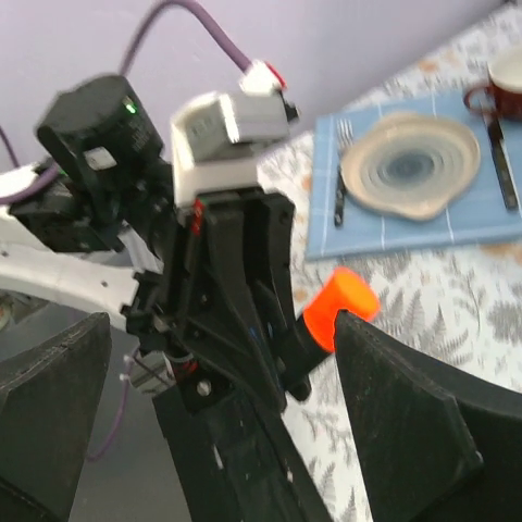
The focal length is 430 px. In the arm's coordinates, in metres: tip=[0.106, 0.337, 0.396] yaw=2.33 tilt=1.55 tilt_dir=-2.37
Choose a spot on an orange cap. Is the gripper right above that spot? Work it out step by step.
Orange cap: at (346, 290)
Spot straight below the gripper: (376, 503)
Gap right in the image ~ 0.039 m, after correcting for the viewing angle (in raw pixels, the point is left of the landing spot)
Gap up in the image ~ 0.032 m
Image right, in the arm's axes = (cos(yaw), sin(yaw)) = (cos(2.33), sin(2.33)) = (-0.688, 0.725)
Image up, in the arm's axes = (-sin(yaw), cos(yaw)) = (-0.725, -0.688)
Move = gap right * image right + gap up * image up = 0.039 * (-0.688, 0.725) + 0.032 * (-0.725, -0.688) = (-0.050, 0.006) m
Goal = tip + move = (0.106, 0.337) + (-0.050, 0.006) = (0.056, 0.343) m
Distance to move = sqrt((-0.050)**2 + 0.006**2) = 0.050 m
Lined up (within 0.02 m)? 0.050 >= 0.02, so no
